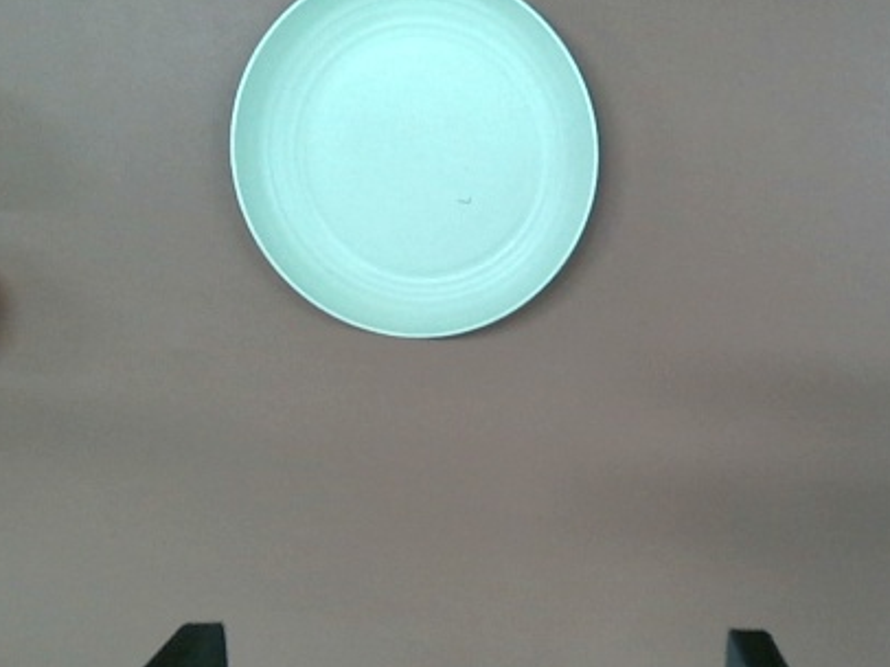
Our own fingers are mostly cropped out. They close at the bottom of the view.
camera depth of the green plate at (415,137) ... 0.540 metres
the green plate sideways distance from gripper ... Left by 0.065 metres
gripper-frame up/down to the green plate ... Up by 0.144 metres
